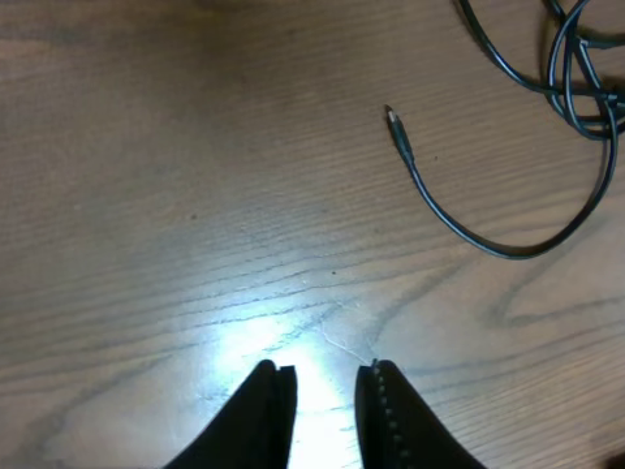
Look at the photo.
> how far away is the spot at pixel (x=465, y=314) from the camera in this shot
28.5 centimeters.
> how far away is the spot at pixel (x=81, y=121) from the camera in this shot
23.2 centimeters.
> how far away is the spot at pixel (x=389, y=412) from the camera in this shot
7.0 centimeters.
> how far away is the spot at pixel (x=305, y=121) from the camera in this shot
25.1 centimeters.
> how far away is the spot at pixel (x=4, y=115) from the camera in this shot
22.6 centimeters.
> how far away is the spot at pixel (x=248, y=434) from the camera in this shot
6.4 centimeters.
